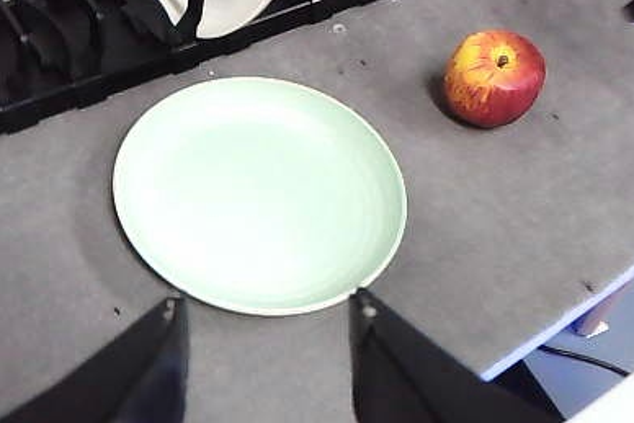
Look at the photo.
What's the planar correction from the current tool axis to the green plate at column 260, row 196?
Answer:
Move 0.7 centimetres to the left and 13.3 centimetres down.
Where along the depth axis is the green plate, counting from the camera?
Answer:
About 52.2 centimetres.
